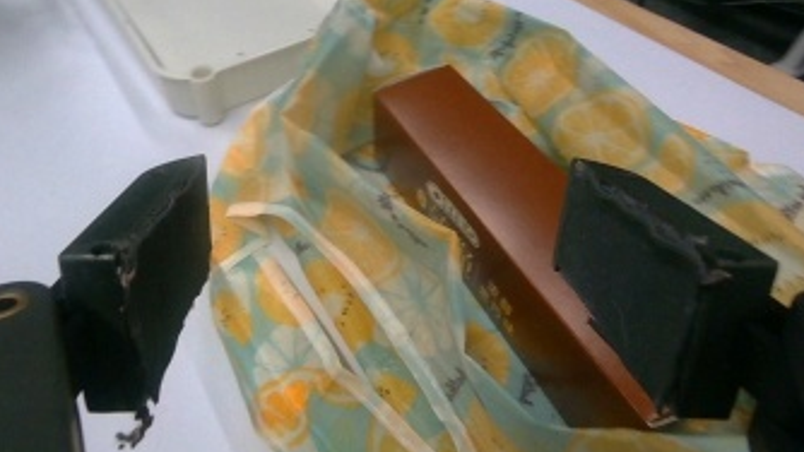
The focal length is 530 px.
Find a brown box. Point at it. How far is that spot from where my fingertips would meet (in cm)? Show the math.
Where the fingertips would meet: pixel (372, 198), depth ≈ 11.2 cm
Brown box: pixel (473, 174), depth ≈ 23.4 cm
Forward = object depth - fingertip depth = 23.4 - 11.2 = 12.2 cm
Right of the fingertips ≈ 5.5 cm
Down from the fingertips ≈ -0.4 cm
Straight-line distance = sqrt(forward^2 + right^2 + down^2) = sqrt(12.2^2 + 5.5^2 + (-0.4)^2) = 13.4 cm
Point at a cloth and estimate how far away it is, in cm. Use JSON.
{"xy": [383, 373], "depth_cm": 20.8}
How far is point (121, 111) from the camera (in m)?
0.354
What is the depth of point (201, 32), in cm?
42.1
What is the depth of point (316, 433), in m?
0.200
